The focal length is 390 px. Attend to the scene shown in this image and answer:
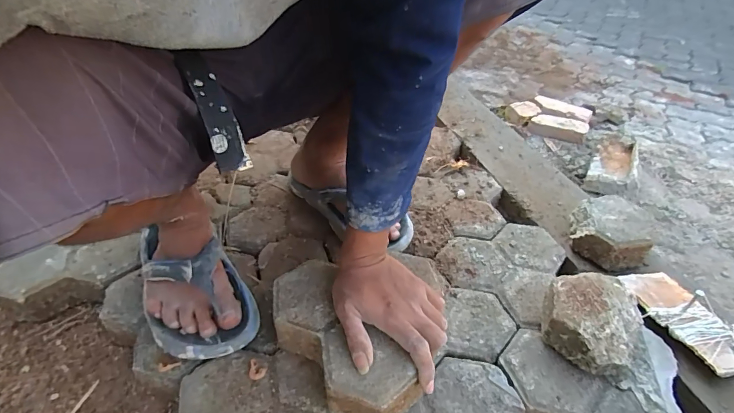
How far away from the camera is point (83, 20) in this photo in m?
0.147

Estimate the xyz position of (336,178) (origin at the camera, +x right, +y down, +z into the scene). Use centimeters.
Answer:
(-4.7, -4.3, 59.7)

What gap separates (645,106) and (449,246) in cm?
153.7

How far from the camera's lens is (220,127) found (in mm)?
277

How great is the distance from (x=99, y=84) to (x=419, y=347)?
321mm

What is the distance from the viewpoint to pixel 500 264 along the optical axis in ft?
1.846

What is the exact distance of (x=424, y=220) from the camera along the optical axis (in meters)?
0.634

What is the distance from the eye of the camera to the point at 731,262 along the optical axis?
37.37 inches

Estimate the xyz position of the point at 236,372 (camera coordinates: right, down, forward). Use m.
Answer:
(-0.145, 0.184, 0.431)

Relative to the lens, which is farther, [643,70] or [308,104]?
[643,70]

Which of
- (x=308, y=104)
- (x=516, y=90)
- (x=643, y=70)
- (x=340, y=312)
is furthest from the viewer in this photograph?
(x=643, y=70)

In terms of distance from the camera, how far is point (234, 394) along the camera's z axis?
0.413 metres

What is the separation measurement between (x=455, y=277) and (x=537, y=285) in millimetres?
112

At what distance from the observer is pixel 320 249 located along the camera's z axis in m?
0.582

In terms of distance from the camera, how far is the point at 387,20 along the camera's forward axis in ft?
0.964

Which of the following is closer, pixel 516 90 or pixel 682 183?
pixel 682 183

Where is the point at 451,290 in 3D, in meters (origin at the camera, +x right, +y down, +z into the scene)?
(0.115, 0.114, 0.523)

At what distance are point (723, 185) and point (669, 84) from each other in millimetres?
864

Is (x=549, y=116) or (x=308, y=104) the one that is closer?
(x=308, y=104)

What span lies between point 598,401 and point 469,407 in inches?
5.45

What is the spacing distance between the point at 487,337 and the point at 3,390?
1.939 ft

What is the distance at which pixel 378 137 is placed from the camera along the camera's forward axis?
0.365m

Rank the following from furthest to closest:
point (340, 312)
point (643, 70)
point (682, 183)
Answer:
point (643, 70), point (682, 183), point (340, 312)
